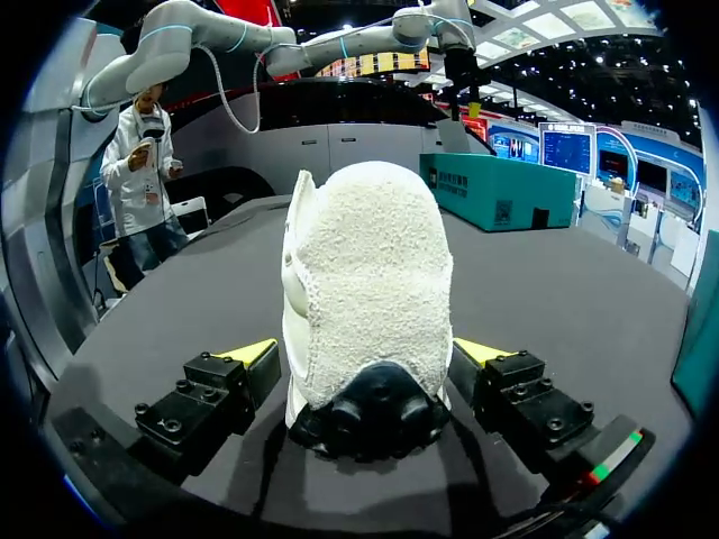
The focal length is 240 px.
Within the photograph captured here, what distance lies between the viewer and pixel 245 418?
71 millimetres

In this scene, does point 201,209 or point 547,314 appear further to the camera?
point 201,209

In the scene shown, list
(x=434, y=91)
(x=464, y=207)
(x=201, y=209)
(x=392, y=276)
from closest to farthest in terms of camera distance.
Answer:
1. (x=392, y=276)
2. (x=464, y=207)
3. (x=201, y=209)
4. (x=434, y=91)

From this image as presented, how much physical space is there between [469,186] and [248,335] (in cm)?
45.4

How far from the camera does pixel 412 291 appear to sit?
0.209 ft

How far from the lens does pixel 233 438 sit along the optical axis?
0.304ft

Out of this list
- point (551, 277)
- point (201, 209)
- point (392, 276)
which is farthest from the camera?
point (201, 209)

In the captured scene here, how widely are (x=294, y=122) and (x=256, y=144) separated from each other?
0.471 meters

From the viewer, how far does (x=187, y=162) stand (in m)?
2.050

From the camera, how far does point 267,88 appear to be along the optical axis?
196.3cm

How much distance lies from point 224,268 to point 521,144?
715.6 cm

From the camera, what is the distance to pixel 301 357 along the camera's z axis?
0.078m

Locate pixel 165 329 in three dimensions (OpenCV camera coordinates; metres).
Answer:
(-0.205, 0.074, 0.174)

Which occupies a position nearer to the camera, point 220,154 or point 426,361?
point 426,361

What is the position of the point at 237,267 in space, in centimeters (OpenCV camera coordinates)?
(-18.0, 1.3, 30.6)

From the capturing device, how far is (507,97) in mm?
4463

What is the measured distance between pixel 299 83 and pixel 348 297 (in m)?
2.815

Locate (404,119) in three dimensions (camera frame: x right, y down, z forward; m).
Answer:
(0.458, -1.567, 2.339)

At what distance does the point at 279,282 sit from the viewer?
0.875 ft

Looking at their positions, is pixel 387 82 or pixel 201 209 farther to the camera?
pixel 387 82

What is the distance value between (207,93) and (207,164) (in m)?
1.230

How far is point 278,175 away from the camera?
7.721ft

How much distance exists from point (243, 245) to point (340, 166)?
2258mm
